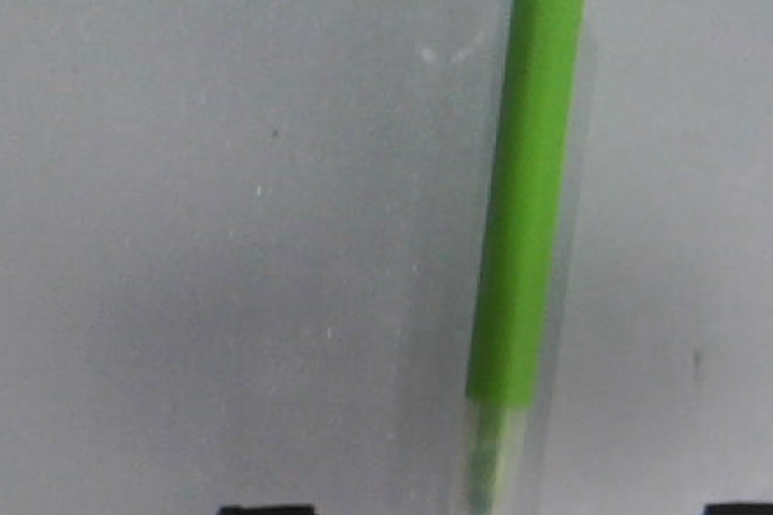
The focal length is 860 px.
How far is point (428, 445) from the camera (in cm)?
20.9
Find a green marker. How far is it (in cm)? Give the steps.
Pixel: (524, 193)
Edge pixels: (486, 231), (552, 239)
Apparent span = √((552 − 486)² + (239 − 231)²) = 66 px
Physical span ≈ 1.6 cm
Distance from the camera = focal length × physical span ÷ apparent span = 860 × 1.6 ÷ 66 = 20.8 cm
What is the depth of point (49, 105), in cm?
21.2
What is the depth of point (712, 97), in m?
0.208
